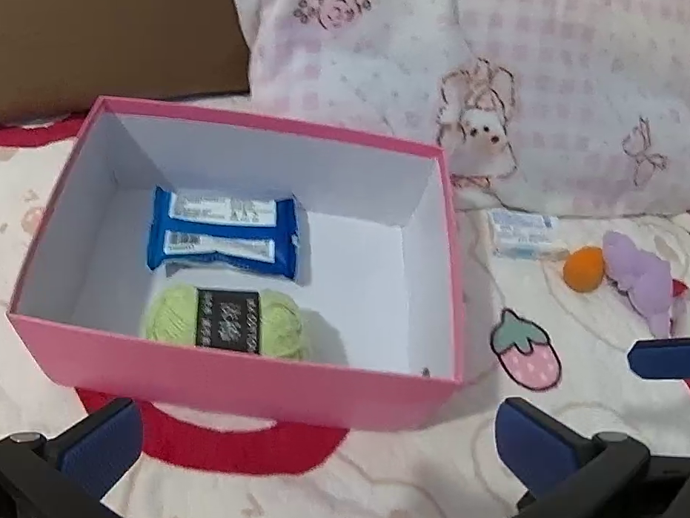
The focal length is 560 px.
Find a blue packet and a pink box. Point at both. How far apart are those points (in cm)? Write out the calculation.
Blue packet: at (193, 229), depth ≈ 45.0 cm
Pink box: at (379, 293), depth ≈ 47.6 cm
Offset in the image plane ≈ 16.4 cm
Depth offset = 47.6 - 45.0 = 2.6 cm
Total distance = √(offset in the image plane² + depth offset²) = √(16.4² + 2.6²) = 16.6 cm
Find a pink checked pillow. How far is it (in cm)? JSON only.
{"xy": [556, 21], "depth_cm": 45.3}
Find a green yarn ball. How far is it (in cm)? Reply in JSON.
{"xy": [173, 309], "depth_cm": 35.9}
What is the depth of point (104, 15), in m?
0.450
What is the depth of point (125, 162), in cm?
46.5
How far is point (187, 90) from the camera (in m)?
0.528
